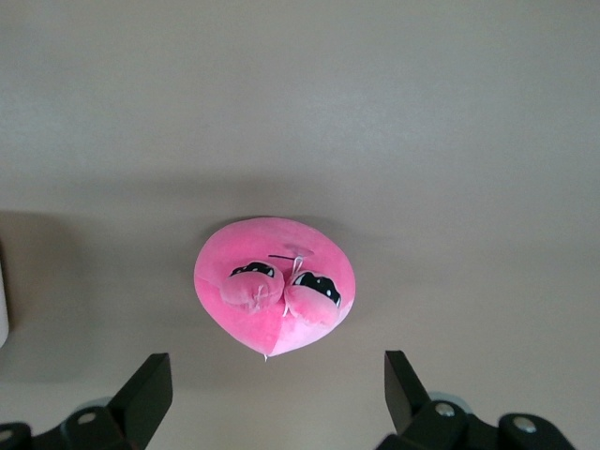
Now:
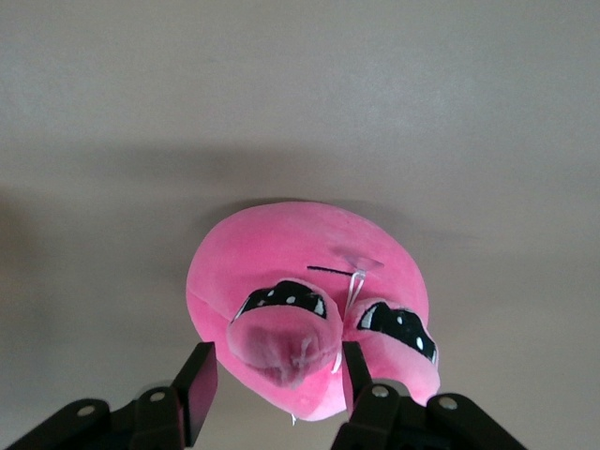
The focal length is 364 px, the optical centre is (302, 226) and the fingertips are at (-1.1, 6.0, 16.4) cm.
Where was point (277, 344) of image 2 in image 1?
[246, 290]
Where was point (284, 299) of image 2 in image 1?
[251, 269]
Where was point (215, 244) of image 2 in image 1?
[212, 245]
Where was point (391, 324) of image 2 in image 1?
[312, 283]
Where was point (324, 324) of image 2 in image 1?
[272, 280]
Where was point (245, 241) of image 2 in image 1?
[230, 242]
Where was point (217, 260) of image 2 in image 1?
[214, 254]
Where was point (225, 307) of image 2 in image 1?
[219, 282]
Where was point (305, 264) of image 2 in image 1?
[267, 254]
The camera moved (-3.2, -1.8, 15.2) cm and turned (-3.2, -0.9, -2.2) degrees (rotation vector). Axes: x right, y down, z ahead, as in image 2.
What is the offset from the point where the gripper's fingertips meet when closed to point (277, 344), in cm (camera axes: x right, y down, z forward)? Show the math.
Same point in image 1: (246, 290)
Lens distortion: small
With the camera's turn undone = (246, 290) rotated by (3.2, 0.9, 2.2) degrees = (250, 267)
Disparity in y = 267 − 344 = -77 px
Pixels from centre = 267 − 226 = 41 px
Depth = (focal length × move down − pixels from centre × move ahead) ÷ disparity = (364 × (-1.8) − 41 × 15.2) ÷ (-77) = (-655.2 − 623.2) ÷ (-77) = -1278.4 ÷ (-77) = 16.6 cm
Right of the camera = (x − centre x) × depth ÷ focal length = (277 − 302) × 16.6 ÷ 364 = -1.1 cm
Down from the camera = (y − centre y) × depth ÷ focal length = (344 − 226) × 16.6 ÷ 364 = 5.4 cm
From the fingertips = (right, down, depth) − fingertips = (-1.1, 5.4, 16.6) − (-1.1, 6.0, 16.4) = (0.0, -0.6, 0.2) cm
Between the fingers? yes
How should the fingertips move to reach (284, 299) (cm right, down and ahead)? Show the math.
Same point in image 1: (251, 269)
Lens distortion: small
With the camera's turn undone = (251, 269) rotated by (3.2, 0.9, 2.2) degrees = (256, 247)
Disparity in y = 247 − 299 = -52 px
Pixels from centre = 247 − 226 = 21 px
Depth = (focal length × move down − pixels from centre × move ahead) ÷ disparity = (364 × (-1.8) − 21 × 15.2) ÷ (-52) = (-655.2 − 319.2) ÷ (-52) = -974.4 ÷ (-52) = 18.7 cm
Right of the camera = (x − centre x) × depth ÷ focal length = (284 − 302) × 18.7 ÷ 364 = -0.9 cm
Down from the camera = (y − centre y) × depth ÷ focal length = (299 − 226) × 18.7 ÷ 364 = 3.8 cm
From the fingertips = (right, down, depth) − fingertips = (-0.9, 3.8, 18.7) − (-1.1, 6.0, 16.4) = (0.2, -2.2, 2.3) cm
Between the fingers? no
